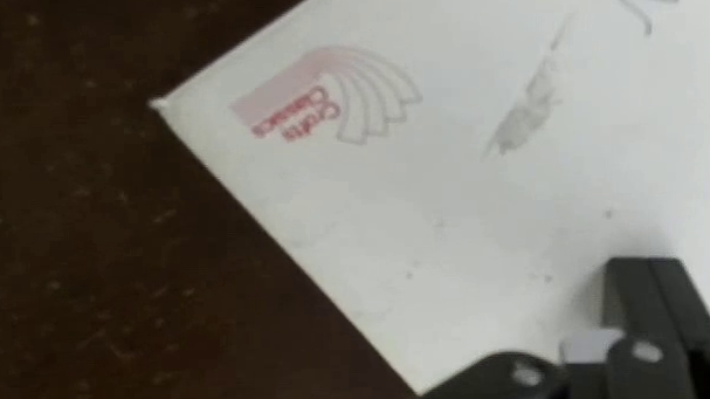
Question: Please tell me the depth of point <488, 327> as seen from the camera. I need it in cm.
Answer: About 17.5 centimetres.

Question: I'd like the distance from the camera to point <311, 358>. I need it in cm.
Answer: 17.9 centimetres.

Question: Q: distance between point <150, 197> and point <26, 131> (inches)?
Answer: Around 0.9 inches.

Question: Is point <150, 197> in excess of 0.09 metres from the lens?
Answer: yes

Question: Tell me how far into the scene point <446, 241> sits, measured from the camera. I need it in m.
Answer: The depth is 0.166 metres.

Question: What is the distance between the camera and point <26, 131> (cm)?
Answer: About 15.7 centimetres from the camera.

